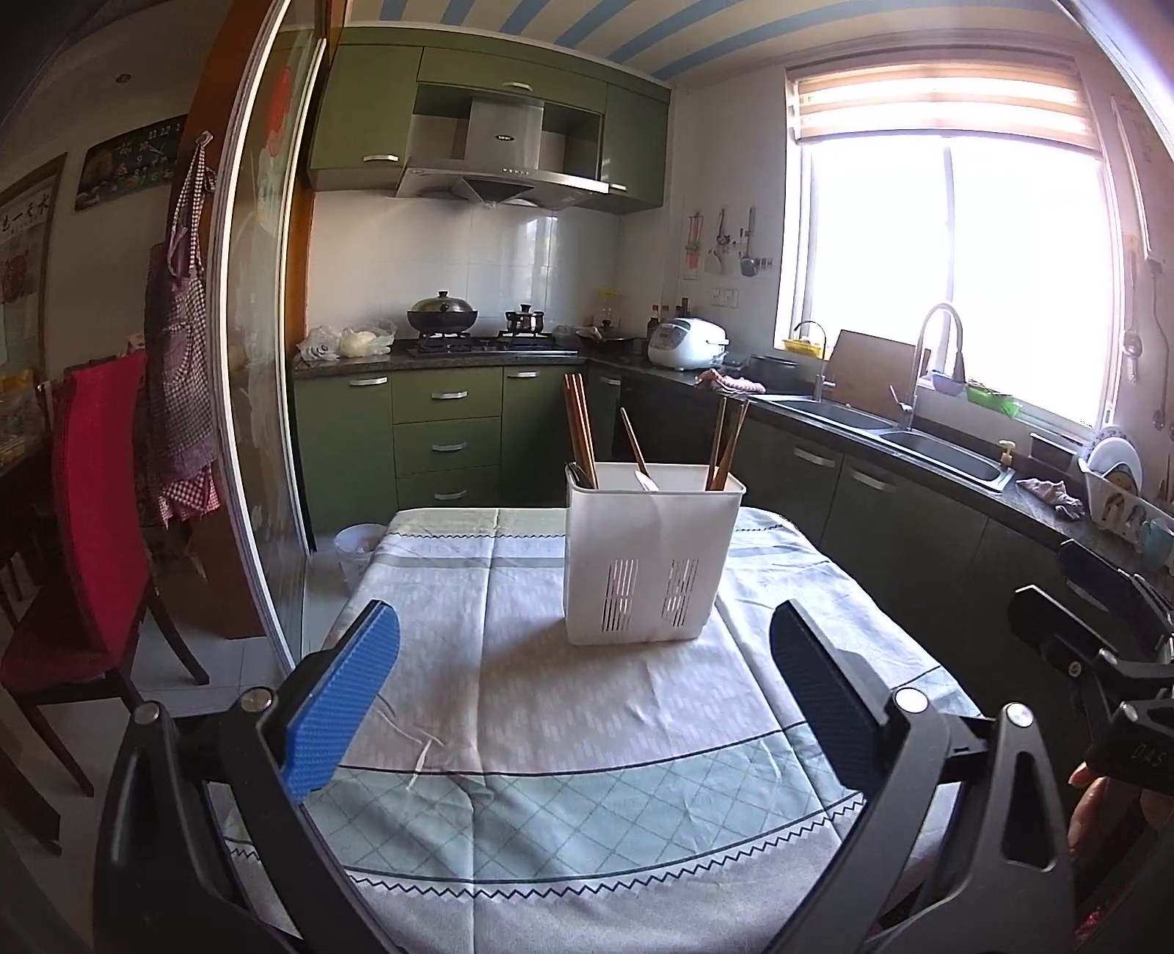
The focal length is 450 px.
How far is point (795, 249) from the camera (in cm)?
160.5
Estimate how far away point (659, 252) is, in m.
2.170
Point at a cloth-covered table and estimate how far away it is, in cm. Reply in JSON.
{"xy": [513, 705], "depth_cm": 32.2}
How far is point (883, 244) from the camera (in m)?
1.277
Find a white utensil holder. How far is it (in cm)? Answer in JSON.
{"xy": [649, 562], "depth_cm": 36.4}
